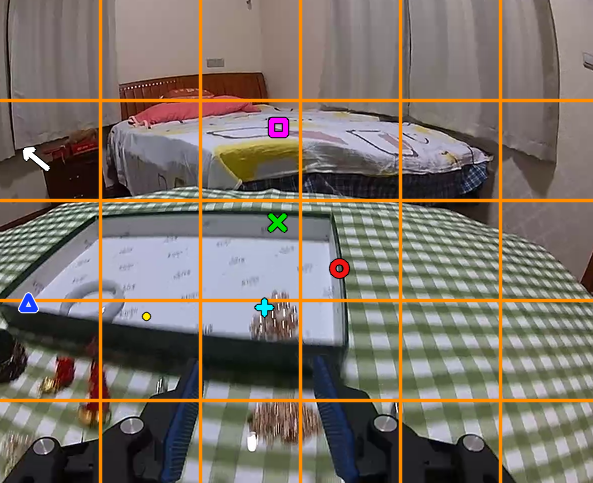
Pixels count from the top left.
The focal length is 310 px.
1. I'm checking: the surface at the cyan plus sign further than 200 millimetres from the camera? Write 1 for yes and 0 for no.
1
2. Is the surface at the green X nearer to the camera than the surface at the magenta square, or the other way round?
The surface at the green X
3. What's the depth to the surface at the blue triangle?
237 millimetres
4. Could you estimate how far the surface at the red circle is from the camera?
262 millimetres
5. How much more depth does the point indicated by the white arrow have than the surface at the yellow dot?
1415 millimetres
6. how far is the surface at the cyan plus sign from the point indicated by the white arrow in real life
2635 millimetres
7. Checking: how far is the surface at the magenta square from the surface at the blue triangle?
920 millimetres
